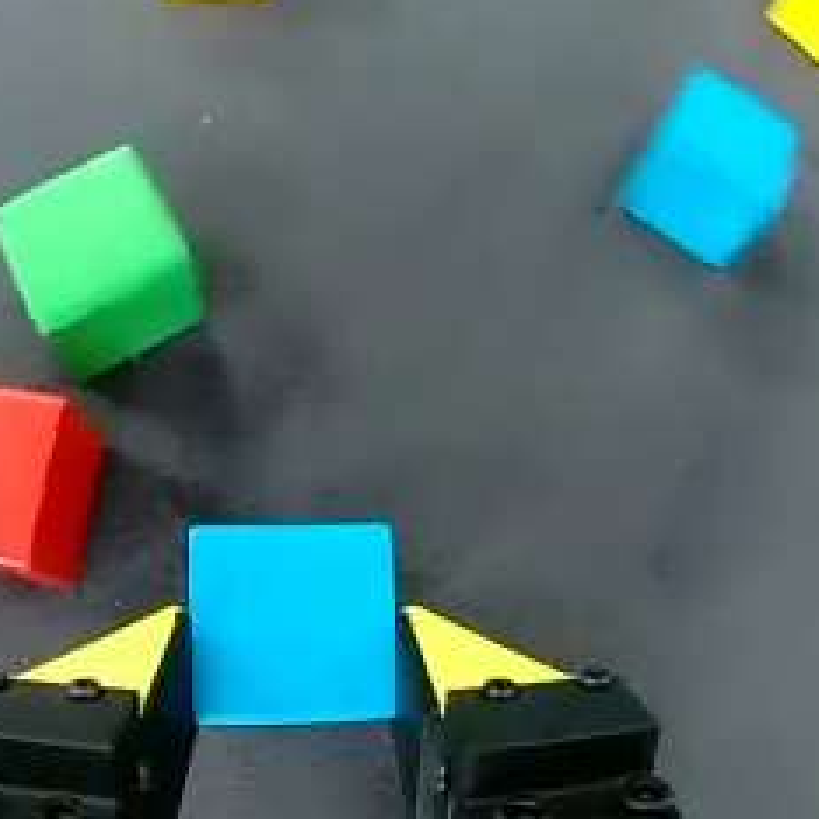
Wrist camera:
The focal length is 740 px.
1. Moving from the green cube at x=92, y=243 to the blue cube at x=292, y=603, does the horizontal pixel coordinate increase?
yes
2. Suppose I rotate this shot 90° clockwise to make it portrait. Will the blue cube at x=292, y=603 sit higher or lower in the frame than the green cube at x=92, y=243?
lower
